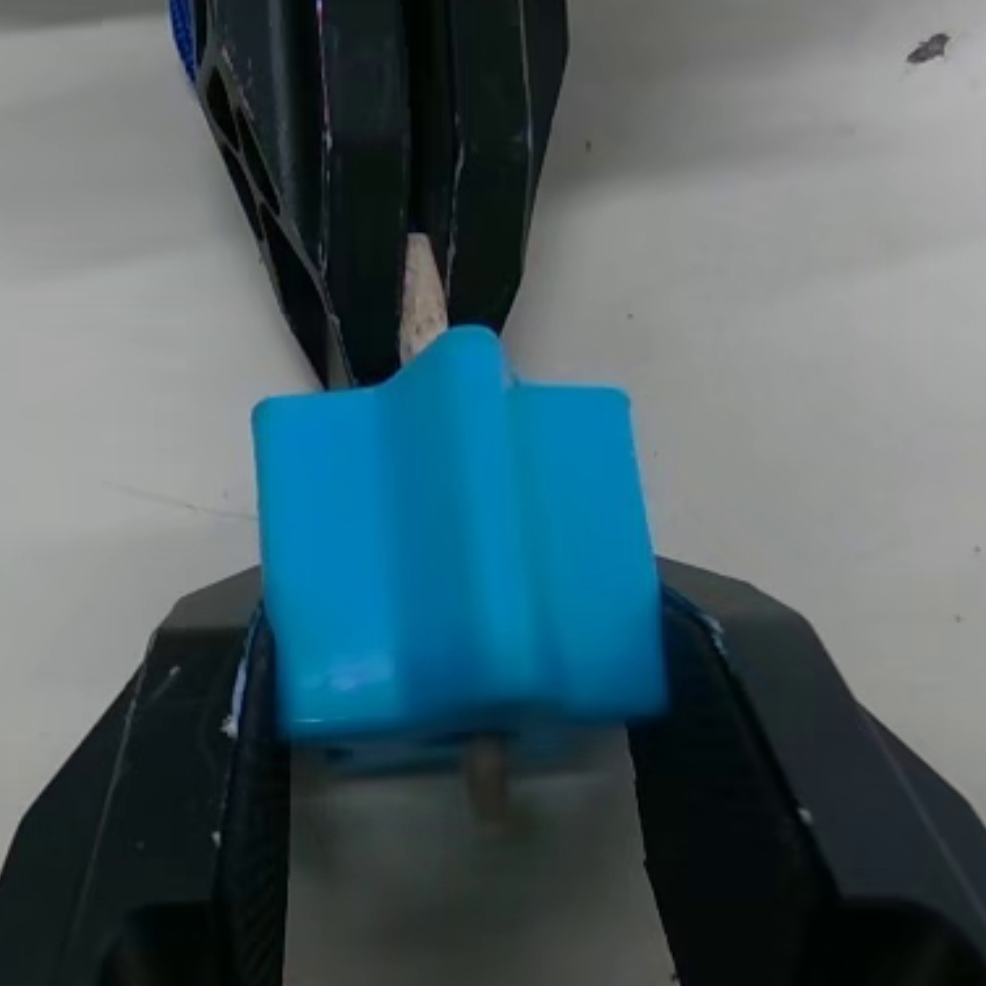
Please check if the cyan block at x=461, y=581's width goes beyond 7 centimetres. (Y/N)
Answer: N
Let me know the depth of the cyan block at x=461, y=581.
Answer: 73 millimetres
